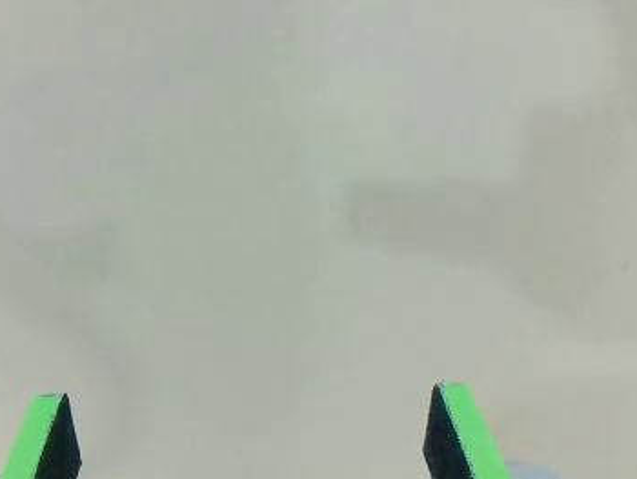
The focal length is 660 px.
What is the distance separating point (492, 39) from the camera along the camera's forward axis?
11.29 inches

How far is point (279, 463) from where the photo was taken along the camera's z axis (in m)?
0.375

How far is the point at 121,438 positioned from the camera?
0.396 m

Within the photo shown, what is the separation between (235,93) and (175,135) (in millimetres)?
40

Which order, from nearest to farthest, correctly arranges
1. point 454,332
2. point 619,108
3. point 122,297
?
point 619,108
point 454,332
point 122,297

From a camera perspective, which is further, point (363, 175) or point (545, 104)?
point (363, 175)

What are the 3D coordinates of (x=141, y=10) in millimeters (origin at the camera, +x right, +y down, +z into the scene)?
(-89, -118, 316)

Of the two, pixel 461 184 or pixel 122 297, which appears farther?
pixel 122 297

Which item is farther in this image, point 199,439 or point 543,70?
point 199,439

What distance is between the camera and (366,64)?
0.991 feet

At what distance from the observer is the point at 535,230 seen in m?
0.307

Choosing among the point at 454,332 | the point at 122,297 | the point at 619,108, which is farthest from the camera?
the point at 122,297

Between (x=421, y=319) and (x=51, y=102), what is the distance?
232mm

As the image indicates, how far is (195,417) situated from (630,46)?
309 millimetres

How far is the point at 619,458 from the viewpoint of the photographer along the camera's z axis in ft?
1.080

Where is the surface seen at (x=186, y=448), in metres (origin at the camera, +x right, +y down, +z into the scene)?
(-0.079, 0.129, 0.387)

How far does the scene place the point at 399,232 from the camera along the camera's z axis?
1.055 ft

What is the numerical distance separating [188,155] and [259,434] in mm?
164

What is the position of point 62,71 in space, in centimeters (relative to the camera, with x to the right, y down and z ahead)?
(-13.9, -9.2, 33.5)

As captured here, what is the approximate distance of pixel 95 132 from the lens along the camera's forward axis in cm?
34.1

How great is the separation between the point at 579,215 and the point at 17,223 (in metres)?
0.313

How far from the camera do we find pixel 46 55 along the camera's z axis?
13.16 inches

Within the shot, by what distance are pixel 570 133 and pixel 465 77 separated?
0.056 meters
